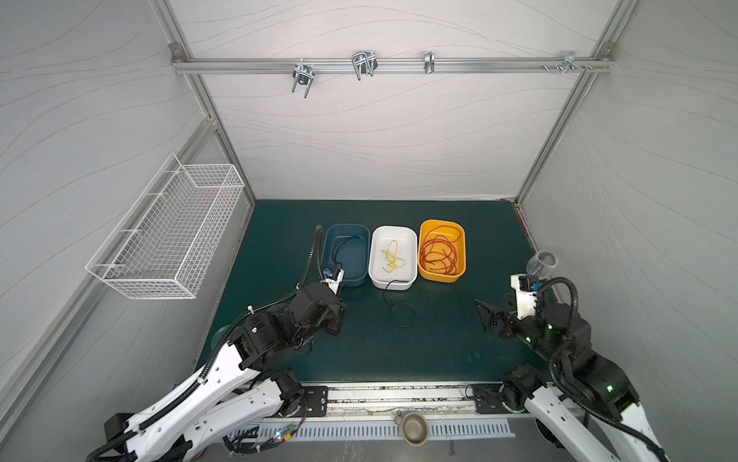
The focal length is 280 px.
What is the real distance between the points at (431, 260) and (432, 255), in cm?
2.5
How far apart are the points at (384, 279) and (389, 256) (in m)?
0.083
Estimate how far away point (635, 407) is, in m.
0.452
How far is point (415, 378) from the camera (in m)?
0.791
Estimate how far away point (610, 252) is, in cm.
79.6
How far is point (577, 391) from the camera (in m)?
0.467
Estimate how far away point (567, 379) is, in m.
0.487
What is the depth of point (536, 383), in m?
0.652
